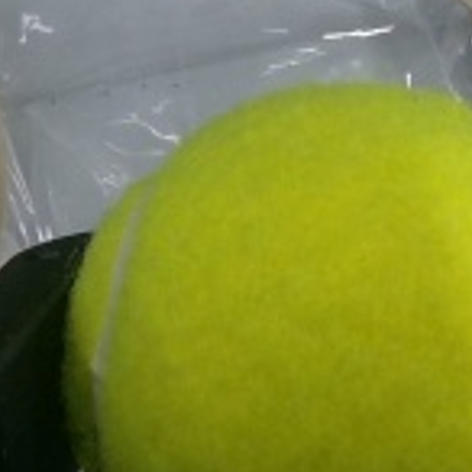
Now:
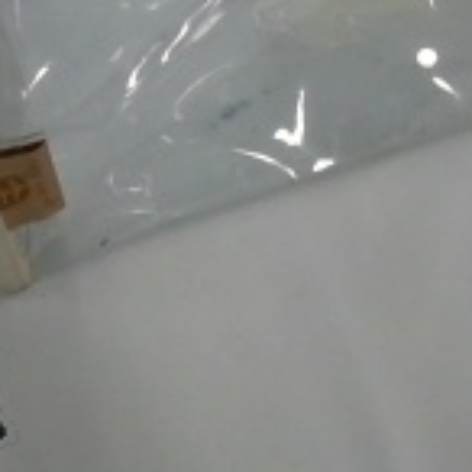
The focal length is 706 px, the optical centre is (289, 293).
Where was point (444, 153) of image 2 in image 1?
hidden
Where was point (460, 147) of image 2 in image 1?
hidden
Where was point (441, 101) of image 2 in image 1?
hidden
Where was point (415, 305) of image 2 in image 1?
out of view
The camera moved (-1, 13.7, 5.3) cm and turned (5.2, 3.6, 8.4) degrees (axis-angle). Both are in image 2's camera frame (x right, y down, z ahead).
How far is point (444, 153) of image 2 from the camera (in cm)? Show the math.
Same point in image 1: hidden, so can't triangulate
Estimated depth ≈ 23.5 cm
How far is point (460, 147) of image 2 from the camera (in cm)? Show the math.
Same point in image 1: hidden, so can't triangulate
Estimated depth ≈ 23.6 cm
